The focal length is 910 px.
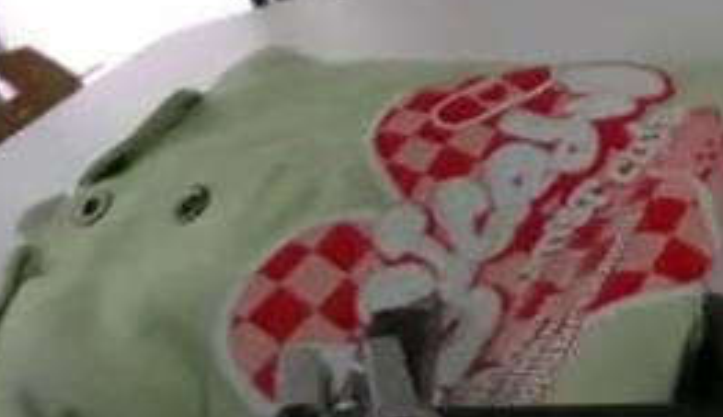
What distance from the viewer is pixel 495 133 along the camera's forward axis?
0.26 metres

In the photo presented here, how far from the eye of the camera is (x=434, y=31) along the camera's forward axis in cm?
51.1

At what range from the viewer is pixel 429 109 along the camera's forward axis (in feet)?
0.92

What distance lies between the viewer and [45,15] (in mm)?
2868

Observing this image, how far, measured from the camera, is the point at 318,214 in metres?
0.26

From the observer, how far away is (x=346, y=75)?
1.111 feet

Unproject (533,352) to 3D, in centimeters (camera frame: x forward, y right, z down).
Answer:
(20.1, 3.9, 3.2)

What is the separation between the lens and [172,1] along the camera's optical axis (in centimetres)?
255.9

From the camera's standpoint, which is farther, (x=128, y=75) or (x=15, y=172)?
(x=128, y=75)

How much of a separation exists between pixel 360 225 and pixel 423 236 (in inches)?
0.74

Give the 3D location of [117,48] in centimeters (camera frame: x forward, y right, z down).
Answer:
(280.0, -69.5, -47.4)

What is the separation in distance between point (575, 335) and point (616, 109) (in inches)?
3.22

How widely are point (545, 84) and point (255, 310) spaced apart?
0.11 metres

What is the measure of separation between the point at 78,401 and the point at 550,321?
0.397ft

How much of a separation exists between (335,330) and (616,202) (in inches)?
2.99

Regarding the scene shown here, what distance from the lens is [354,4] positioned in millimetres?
649

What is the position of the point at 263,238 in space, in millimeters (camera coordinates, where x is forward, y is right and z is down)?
(257, -25, 8)

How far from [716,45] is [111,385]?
24.3cm

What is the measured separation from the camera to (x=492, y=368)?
0.666ft
